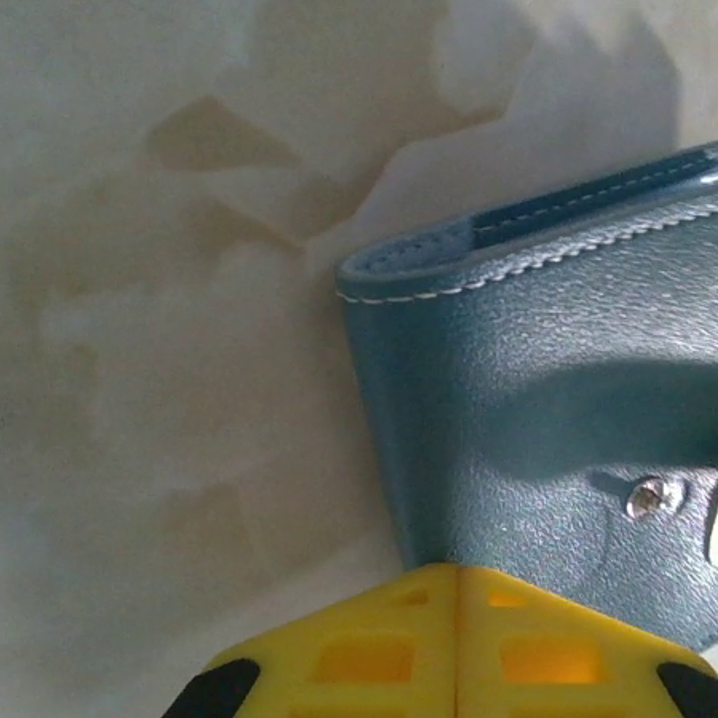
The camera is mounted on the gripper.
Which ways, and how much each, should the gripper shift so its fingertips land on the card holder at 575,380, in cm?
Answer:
right: 1.7 cm, up: 3.1 cm and forward: 1.1 cm
